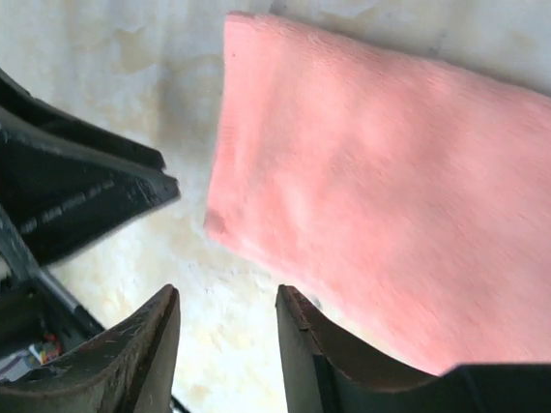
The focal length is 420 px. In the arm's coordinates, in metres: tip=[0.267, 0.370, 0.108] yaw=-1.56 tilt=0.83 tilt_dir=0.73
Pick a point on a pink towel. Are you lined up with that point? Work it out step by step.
Pink towel: at (433, 192)
Spot straight below the gripper: (327, 238)
Offset right in the picture ~ 0.048 m
Offset up in the picture ~ 0.029 m
Picture right, in the arm's axes = (cos(yaw), sin(yaw)) = (cos(-1.56), sin(-1.56)) = (0.011, -1.000)
Picture up, in the arm's axes = (-sin(yaw), cos(yaw)) = (1.000, 0.011)
Move = offset right * picture right + offset up * picture up = 0.048 * (0.011, -1.000) + 0.029 * (1.000, 0.011) = (0.030, -0.048) m
Target = tip + move = (0.267, 0.370) + (0.030, -0.048) = (0.297, 0.322) m
Length of the move = sqrt(0.030**2 + (-0.048)**2) = 0.057 m
Lined up (within 0.02 m)? 0.057 >= 0.02, so no
